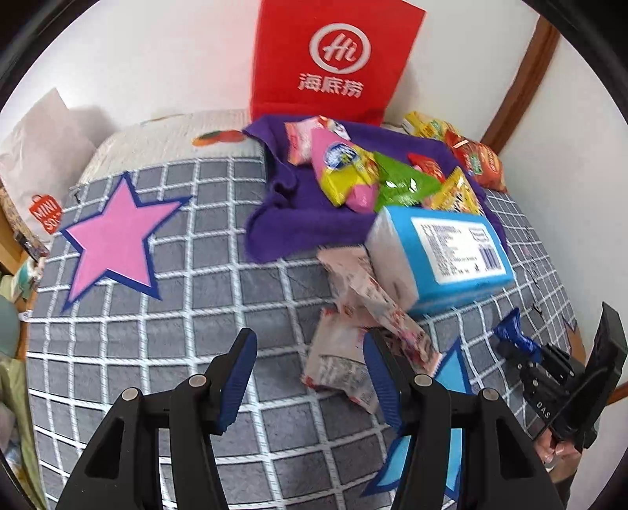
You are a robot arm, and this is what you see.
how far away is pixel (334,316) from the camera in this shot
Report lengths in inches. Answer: Approx. 7.5 in
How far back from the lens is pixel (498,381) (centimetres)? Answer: Approx. 18.6 cm
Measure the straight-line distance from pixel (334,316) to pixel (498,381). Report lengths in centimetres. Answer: Approx. 20.8 cm
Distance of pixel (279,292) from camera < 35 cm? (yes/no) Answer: Yes
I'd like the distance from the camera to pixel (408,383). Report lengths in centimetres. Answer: Approx. 7.3 cm
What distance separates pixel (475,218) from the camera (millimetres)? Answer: Approx. 222 mm
